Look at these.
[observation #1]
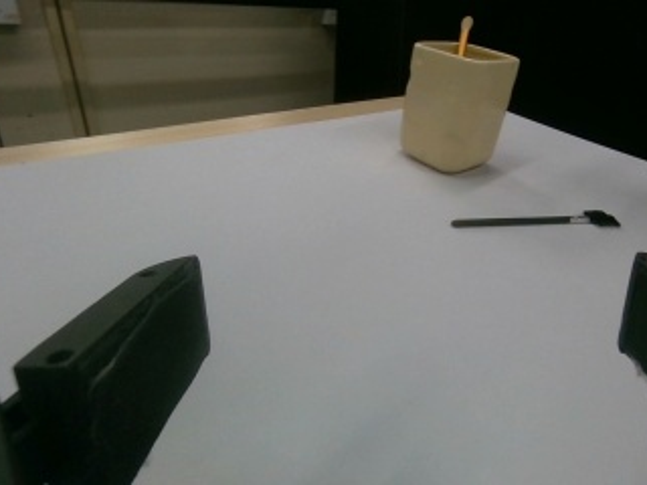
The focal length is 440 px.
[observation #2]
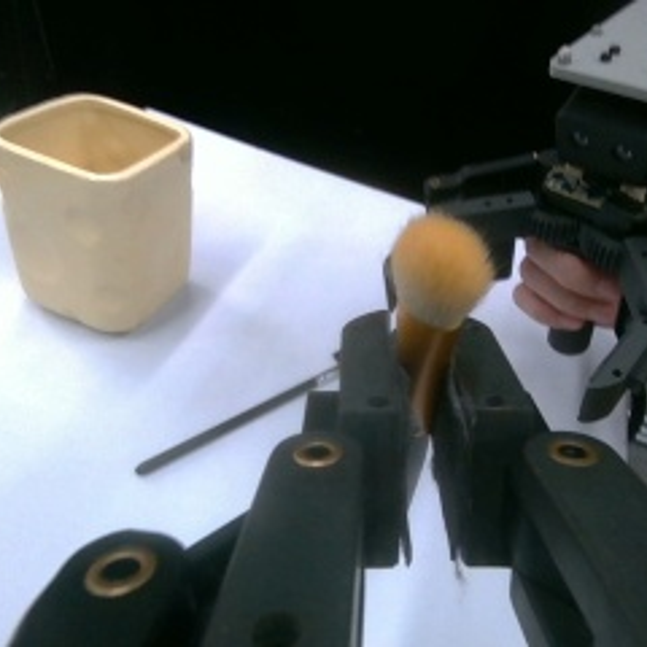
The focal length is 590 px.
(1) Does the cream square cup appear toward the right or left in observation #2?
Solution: left
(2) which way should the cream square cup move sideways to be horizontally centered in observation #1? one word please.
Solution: left
